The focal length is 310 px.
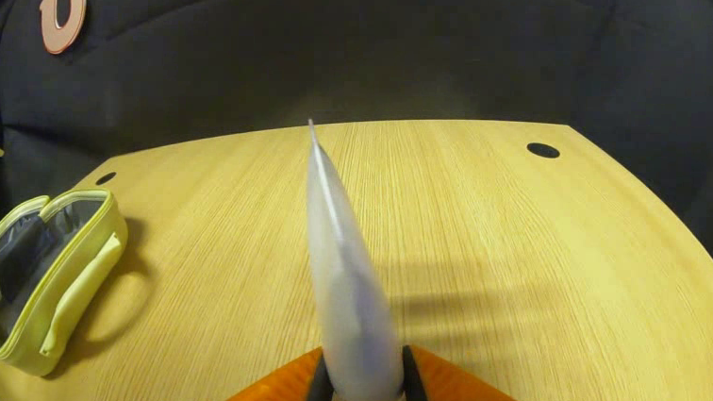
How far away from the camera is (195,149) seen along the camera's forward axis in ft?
1.71

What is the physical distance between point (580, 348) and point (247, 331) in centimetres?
24.6

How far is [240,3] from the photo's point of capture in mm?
348

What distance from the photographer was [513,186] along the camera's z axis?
0.32 meters

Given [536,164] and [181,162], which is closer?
[536,164]

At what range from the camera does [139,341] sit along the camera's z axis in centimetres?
17.8

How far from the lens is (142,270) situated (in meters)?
0.25

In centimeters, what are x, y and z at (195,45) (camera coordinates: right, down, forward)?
(-27.2, -30.3, 39.5)

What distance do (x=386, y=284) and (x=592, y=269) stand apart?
0.624ft

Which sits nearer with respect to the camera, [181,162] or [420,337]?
[420,337]

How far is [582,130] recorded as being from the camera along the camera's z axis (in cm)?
49.7

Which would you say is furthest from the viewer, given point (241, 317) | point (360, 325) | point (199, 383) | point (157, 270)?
point (157, 270)

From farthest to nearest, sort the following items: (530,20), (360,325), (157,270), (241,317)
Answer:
(530,20)
(157,270)
(241,317)
(360,325)

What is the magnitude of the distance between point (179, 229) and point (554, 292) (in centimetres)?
38.9

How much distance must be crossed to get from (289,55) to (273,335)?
1.469 feet

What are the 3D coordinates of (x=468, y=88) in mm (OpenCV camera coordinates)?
(192, -223, 465)

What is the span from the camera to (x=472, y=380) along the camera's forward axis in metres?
0.10

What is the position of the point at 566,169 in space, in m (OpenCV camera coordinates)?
(0.296, -0.055, 0.350)

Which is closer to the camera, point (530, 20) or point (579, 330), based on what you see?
point (579, 330)

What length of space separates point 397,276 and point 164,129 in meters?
0.57

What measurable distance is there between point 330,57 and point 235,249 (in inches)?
14.19

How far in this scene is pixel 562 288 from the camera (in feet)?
0.63

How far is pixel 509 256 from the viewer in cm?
23.4
